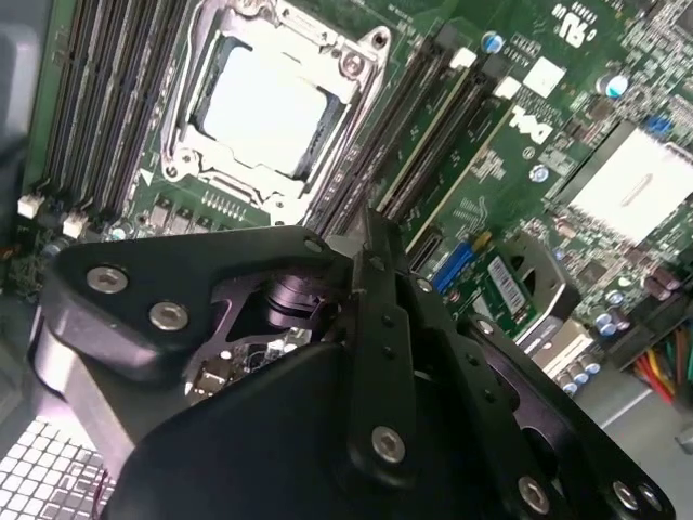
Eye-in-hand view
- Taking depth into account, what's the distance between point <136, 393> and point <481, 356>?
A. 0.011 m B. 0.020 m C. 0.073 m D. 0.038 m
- C
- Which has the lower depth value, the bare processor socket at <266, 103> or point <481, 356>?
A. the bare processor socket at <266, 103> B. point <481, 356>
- B
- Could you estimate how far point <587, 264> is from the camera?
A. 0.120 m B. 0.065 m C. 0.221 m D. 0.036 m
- C
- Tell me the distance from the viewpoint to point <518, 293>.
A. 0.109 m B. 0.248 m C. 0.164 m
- C
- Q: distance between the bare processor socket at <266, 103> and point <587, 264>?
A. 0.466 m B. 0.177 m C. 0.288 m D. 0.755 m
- B
